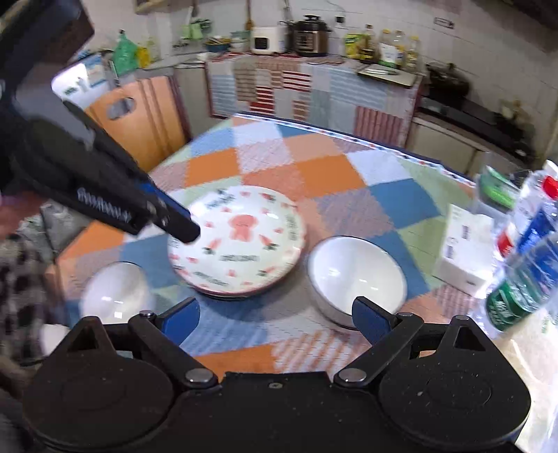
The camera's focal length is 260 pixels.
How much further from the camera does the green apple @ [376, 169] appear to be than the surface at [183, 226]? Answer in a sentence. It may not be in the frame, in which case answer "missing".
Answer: missing
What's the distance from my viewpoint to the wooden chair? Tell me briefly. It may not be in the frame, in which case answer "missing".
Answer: Roughly 66.5 cm from the viewpoint.
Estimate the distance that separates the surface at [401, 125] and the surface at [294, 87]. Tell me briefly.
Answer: Around 62.4 cm.
